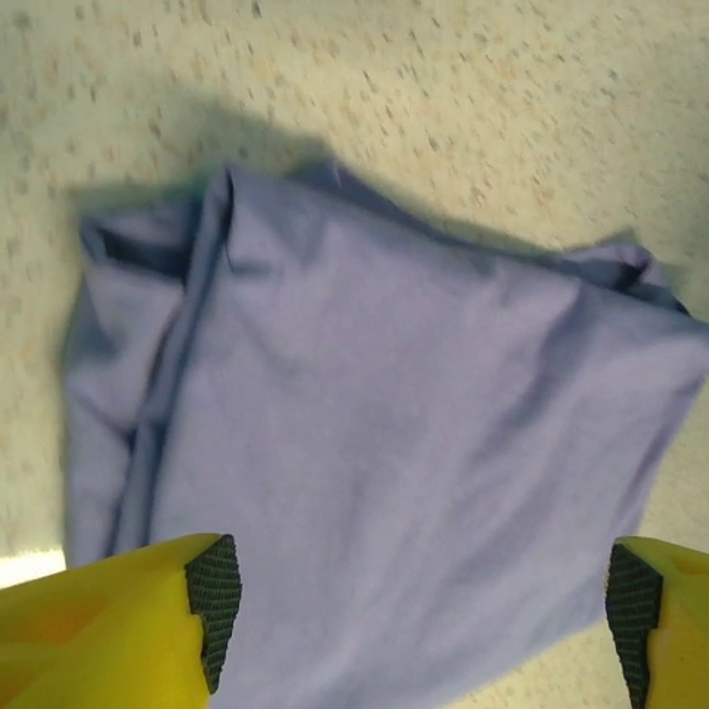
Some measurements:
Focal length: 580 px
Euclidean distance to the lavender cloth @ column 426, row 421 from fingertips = 140 mm
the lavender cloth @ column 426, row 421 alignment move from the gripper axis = 3 mm to the right, 57 mm down
